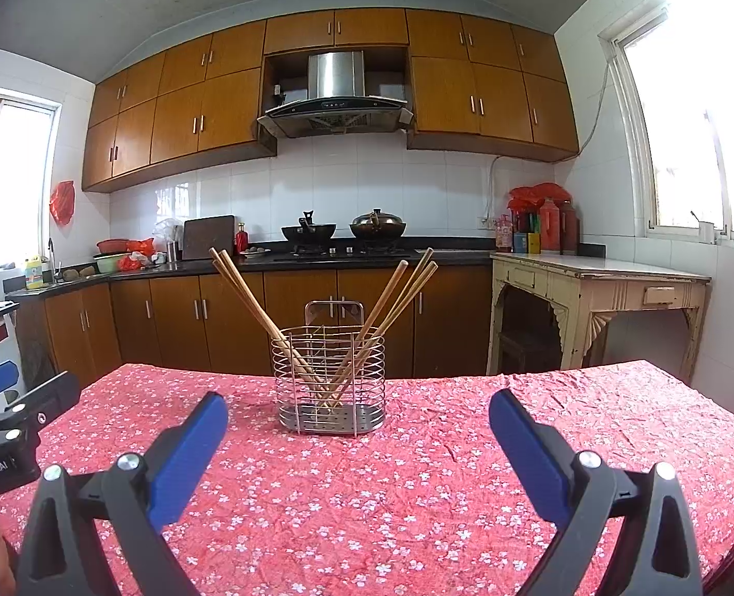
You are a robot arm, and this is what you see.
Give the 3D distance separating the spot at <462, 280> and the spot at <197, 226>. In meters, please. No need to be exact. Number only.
1.8
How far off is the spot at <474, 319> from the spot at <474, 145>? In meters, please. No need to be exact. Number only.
1.1
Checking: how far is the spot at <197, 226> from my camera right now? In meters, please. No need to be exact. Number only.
2.0
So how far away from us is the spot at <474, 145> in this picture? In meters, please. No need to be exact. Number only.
1.7
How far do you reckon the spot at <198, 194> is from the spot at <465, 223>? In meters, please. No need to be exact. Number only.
1.9
